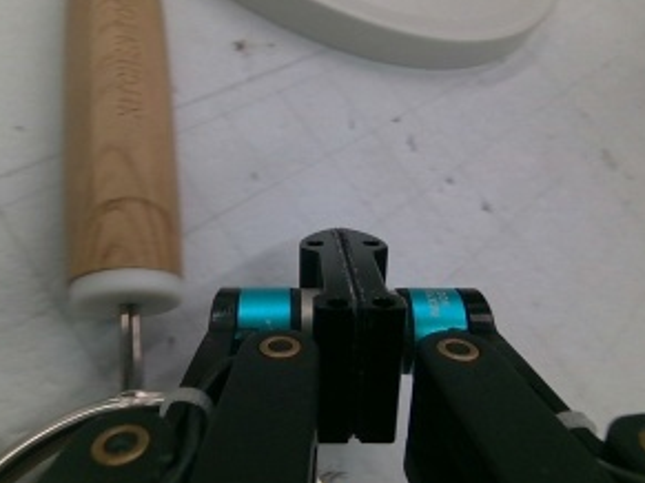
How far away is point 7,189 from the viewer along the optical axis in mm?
99

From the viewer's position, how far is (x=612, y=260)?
0.556 feet

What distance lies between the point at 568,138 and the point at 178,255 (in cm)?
15.9

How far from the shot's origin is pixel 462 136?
0.540 feet

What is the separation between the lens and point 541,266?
0.505 feet

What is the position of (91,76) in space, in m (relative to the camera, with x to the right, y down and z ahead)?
(-0.050, -0.036, 0.102)

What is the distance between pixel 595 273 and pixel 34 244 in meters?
0.16

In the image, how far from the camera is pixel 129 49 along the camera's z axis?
0.11m

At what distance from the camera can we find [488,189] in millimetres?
159

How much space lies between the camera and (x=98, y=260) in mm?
85

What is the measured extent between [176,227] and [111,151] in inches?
0.77

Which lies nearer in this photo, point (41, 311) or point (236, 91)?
point (41, 311)

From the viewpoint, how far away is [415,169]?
0.15 metres

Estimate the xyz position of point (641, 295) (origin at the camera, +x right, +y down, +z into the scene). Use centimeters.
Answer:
(10.7, 1.8, 16.7)

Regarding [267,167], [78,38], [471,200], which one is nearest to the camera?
[78,38]

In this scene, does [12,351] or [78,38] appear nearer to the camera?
[12,351]

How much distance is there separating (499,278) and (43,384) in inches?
4.75

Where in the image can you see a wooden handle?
(120, 140)
